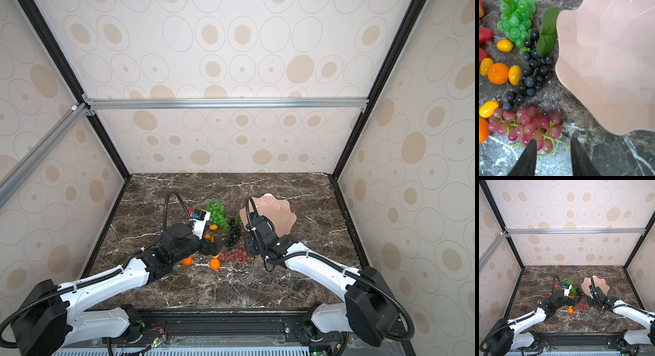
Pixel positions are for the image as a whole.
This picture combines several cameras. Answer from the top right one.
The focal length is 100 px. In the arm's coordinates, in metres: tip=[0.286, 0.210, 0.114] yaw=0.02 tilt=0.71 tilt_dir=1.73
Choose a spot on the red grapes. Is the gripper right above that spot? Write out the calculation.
Red grapes: at (526, 124)
Going straight down, the gripper lands at: (558, 130)
Gap right in the image ≈ -0.052 m
Gap up in the image ≈ 0.009 m
Image right, in the arm's axes = (cos(yaw), sin(yaw)) = (cos(0.02), sin(0.02)) = (1.000, 0.020)
Image up, in the arm's axes = (-sin(yaw), cos(yaw)) = (-0.020, 1.000)
Move = gap right × image right + gap up × image up = -0.052 × (1.000, 0.020) + 0.009 × (-0.020, 1.000) = (-0.052, 0.008) m
Target = tip + move = (0.286, 0.210) + (-0.052, 0.008) = (0.234, 0.218) m
Length of the move = √((-0.052)² + 0.008²) = 0.053 m
Lined up (within 0.02 m)? 0.053 ≥ 0.02, so no
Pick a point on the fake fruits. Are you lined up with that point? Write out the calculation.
Fake fruits: at (498, 73)
Going straight down, the gripper lands at: (558, 130)
Gap right in the image ≈ -0.118 m
Gap up in the image ≈ 0.099 m
Image right, in the arm's axes = (cos(yaw), sin(yaw)) = (cos(0.02), sin(0.02)) = (1.000, 0.020)
Image up, in the arm's axes = (-sin(yaw), cos(yaw)) = (-0.020, 1.000)
Move = gap right × image right + gap up × image up = -0.118 × (1.000, 0.020) + 0.099 × (-0.020, 1.000) = (-0.120, 0.097) m
Target = tip + move = (0.286, 0.210) + (-0.120, 0.097) = (0.166, 0.307) m
Length of the move = √((-0.120)² + 0.097²) = 0.154 m
Lined up (within 0.02 m)? 0.154 ≥ 0.02, so no
